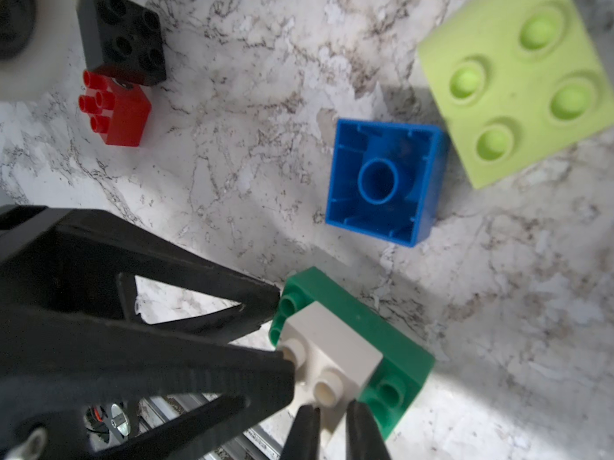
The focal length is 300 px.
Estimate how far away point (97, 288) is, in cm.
9.9
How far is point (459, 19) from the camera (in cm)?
7.8
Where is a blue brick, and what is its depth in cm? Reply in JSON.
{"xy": [389, 160], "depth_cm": 9.0}
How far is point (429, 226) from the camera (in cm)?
9.6
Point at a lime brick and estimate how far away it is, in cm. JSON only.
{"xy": [510, 61], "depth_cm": 7.0}
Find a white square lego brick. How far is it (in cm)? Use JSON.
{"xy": [336, 360], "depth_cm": 9.2}
